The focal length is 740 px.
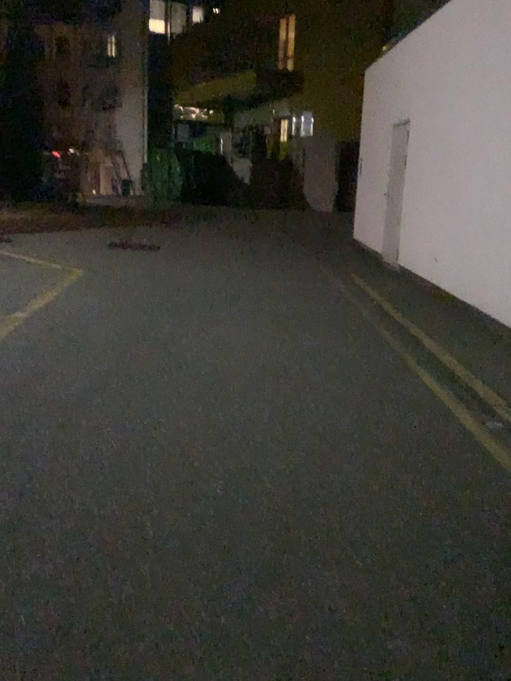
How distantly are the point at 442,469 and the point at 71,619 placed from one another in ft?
6.95

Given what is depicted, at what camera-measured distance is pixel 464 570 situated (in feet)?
9.23

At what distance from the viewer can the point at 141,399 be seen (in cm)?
458

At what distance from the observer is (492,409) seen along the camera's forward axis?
15.4 feet

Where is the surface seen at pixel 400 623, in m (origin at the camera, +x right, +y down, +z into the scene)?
(0.48, 0.93, 2.45)

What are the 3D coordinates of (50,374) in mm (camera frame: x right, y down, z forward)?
(-1357, 226, 4904)

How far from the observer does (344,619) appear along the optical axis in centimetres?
244

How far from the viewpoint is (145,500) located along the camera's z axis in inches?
126

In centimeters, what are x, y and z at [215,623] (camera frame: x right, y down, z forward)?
(-13, 90, 238)

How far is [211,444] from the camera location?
12.9ft

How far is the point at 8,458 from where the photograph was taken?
3.56 metres

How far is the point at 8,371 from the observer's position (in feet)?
16.1

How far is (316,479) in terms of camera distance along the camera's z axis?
3.55 m

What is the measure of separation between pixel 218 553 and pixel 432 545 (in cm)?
87
